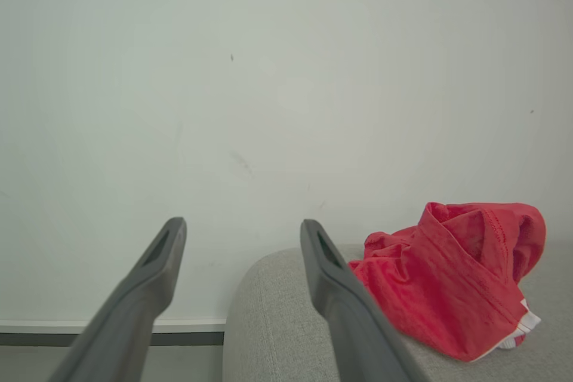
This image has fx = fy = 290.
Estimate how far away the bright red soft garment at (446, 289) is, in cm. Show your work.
Physical size ≈ 12.9 cm
Edge pixels: (446, 354), (447, 204)
Apparent size = sqrt((447 - 446)^2 + (354 - 204)^2) = 150 px
Depth = focal length * physical size / apparent size = 290 * 12.9 / 150 = 24.9 cm
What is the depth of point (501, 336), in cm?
21.3
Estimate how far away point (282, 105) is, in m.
0.495
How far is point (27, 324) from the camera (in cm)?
61.1
